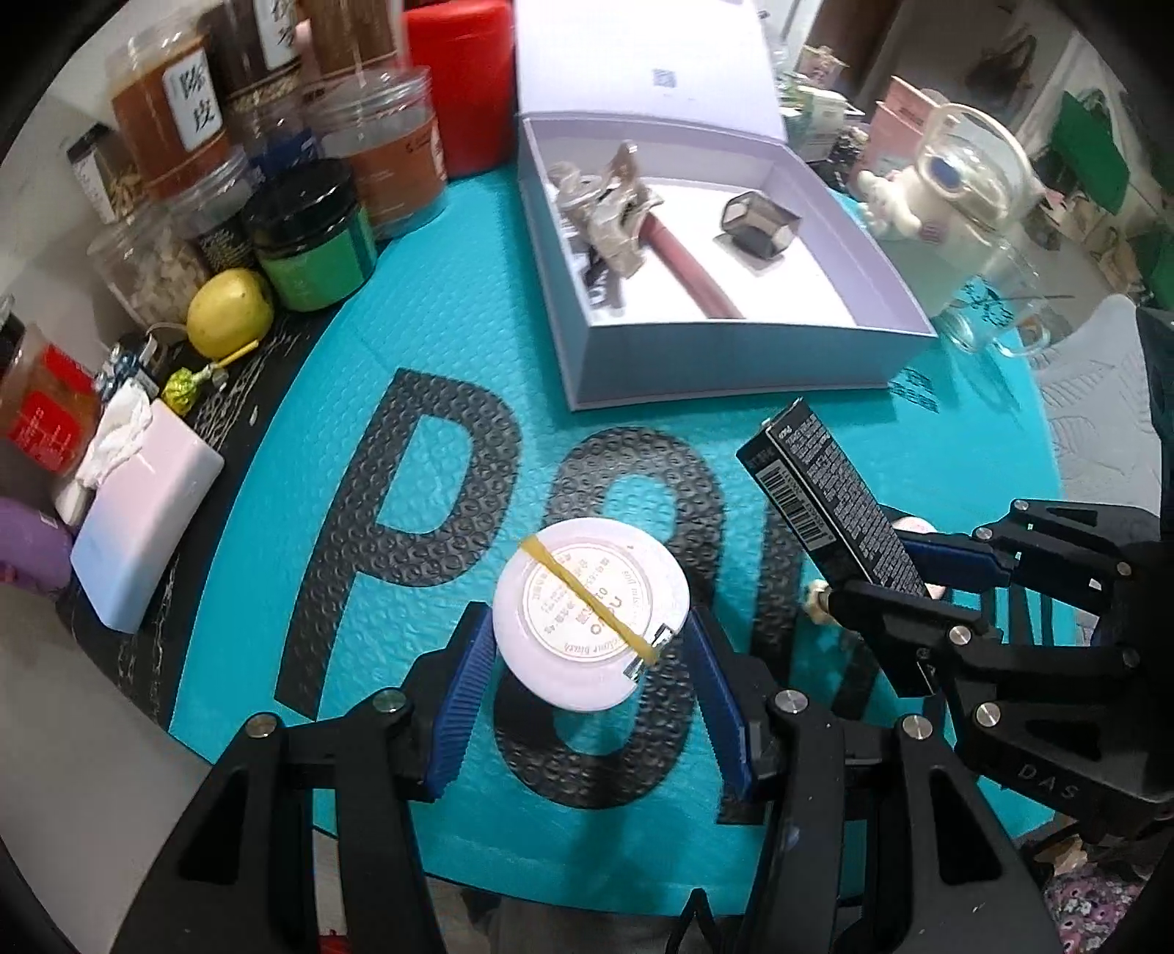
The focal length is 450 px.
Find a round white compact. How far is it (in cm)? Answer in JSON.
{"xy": [585, 617], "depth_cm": 11.6}
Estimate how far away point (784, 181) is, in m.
0.285
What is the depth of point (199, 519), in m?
0.173
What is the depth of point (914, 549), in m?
0.127
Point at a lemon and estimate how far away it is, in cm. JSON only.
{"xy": [228, 320], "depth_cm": 17.9}
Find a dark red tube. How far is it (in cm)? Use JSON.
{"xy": [687, 272], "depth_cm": 24.4}
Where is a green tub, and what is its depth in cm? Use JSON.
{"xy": [312, 243], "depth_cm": 18.3}
